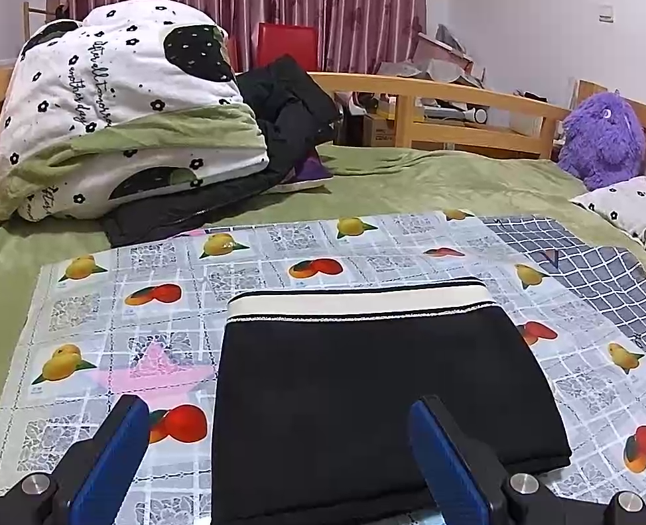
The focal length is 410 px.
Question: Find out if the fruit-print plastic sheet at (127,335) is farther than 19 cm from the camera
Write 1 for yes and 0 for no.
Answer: 1

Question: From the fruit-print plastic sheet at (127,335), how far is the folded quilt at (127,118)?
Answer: around 44.2 cm

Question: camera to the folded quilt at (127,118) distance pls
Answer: around 68.0 cm

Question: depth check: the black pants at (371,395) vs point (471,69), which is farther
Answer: point (471,69)

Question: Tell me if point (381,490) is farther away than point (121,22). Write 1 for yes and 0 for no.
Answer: 0

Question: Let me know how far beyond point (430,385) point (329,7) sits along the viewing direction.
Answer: around 183.8 cm

